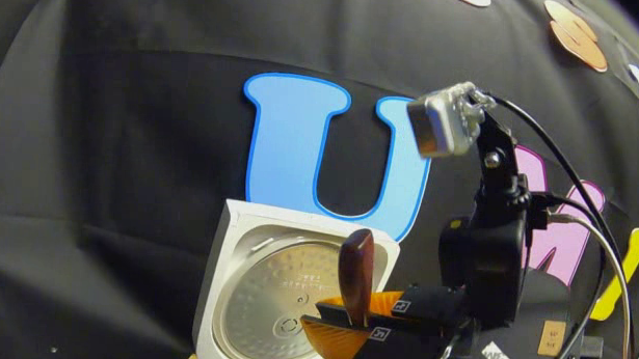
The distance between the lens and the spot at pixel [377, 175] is 21.1 in.
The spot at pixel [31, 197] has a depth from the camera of 17.3 in.
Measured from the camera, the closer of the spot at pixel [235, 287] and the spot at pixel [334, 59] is the spot at pixel [235, 287].
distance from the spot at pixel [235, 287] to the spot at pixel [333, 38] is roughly 18.3 in
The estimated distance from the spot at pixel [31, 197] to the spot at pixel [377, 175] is 24.2 in.
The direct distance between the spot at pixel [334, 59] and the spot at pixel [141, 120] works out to 13.5 in.
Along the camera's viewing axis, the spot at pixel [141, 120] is 20.1 in out.
